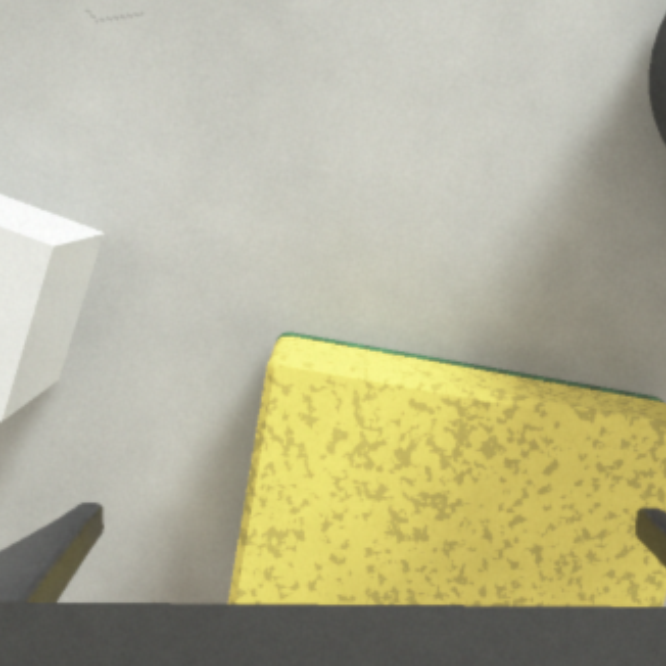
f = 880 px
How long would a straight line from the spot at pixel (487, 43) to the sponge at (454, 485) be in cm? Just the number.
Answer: 10.8
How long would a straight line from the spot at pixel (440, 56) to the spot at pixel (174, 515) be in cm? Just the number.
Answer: 14.0
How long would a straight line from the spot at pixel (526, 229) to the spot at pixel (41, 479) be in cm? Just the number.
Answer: 14.7
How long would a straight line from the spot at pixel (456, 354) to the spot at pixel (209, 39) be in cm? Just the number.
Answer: 10.1
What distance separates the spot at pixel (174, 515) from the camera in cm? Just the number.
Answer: 24.3
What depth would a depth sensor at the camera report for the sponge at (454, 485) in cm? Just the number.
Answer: 20.6
